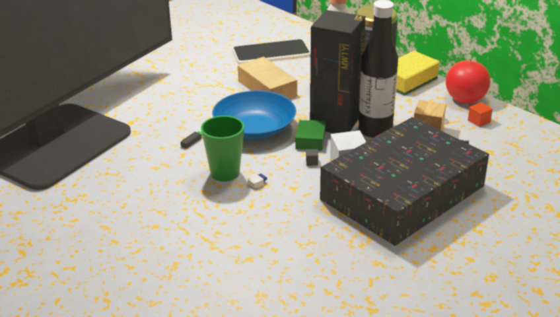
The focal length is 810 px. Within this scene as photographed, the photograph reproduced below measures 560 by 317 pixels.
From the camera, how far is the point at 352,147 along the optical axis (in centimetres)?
126.2

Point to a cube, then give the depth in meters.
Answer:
(312, 157), 1.298 meters

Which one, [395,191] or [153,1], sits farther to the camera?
[153,1]

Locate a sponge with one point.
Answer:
[415, 72]

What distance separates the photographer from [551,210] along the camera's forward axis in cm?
120.3

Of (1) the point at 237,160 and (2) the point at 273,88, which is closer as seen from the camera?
(1) the point at 237,160

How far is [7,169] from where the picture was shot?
4.232ft

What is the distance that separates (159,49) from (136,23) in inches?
9.25

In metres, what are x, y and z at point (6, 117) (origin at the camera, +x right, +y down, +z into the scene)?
(-0.424, -0.063, 1.249)

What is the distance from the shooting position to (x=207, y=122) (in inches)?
49.63

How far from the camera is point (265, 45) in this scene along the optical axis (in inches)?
65.29

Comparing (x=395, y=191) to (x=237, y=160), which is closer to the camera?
(x=395, y=191)

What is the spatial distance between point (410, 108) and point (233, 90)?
1.085 ft

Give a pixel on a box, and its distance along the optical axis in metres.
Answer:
(267, 78), 1.482 metres

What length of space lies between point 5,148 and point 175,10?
0.624 metres

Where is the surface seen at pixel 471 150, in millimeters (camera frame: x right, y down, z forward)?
(292, -13, 1228)

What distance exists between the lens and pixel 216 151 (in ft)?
4.050

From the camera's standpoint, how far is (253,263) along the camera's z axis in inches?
43.75

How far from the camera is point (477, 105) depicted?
1405mm

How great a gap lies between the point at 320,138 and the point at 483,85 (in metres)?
0.322
